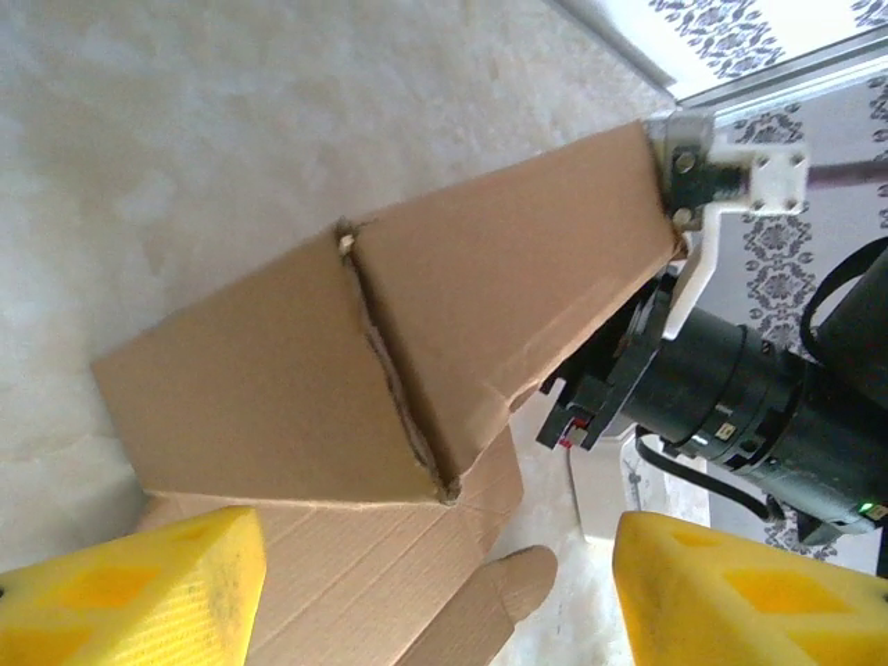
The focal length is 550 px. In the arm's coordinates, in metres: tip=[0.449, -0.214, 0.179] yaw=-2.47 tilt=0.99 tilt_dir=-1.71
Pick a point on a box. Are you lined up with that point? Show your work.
Box: pixel (337, 394)
Going straight down, the gripper lands at: (154, 480)
Offset right in the picture ≈ -0.005 m, ignoring height (the point only appears right of the landing spot because of the viewpoint)
Offset up in the picture ≈ 0.024 m
Picture right, in the arm's axes = (cos(yaw), sin(yaw)) = (cos(-2.47), sin(-2.47)) = (-0.783, -0.622)
Picture up, in the arm's axes = (-sin(yaw), cos(yaw)) = (0.622, -0.783)
Move = offset right × picture right + offset up × picture up = -0.005 × (-0.783, -0.622) + 0.024 × (0.622, -0.783) = (0.019, -0.016) m
Goal = tip + move = (0.449, -0.214) + (0.019, -0.016) = (0.468, -0.230) m
Distance to move = √(0.019² + (-0.016)²) = 0.025 m
Lined up (within 0.02 m)? 0.025 ≥ 0.02, so no
